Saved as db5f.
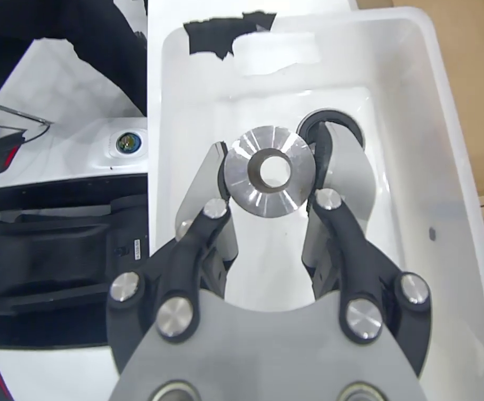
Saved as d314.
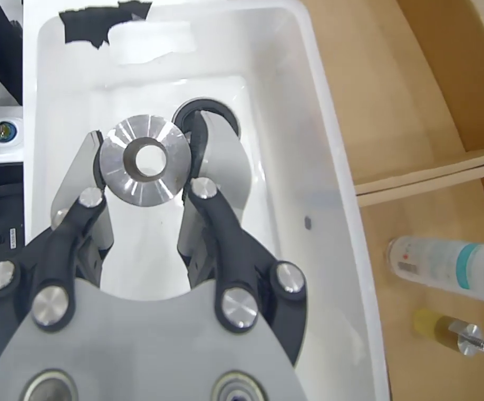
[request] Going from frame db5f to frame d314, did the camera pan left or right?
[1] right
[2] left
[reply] 1
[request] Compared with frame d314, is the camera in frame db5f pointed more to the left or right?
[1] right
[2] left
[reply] 2
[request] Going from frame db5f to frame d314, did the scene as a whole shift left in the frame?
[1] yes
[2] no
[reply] 1
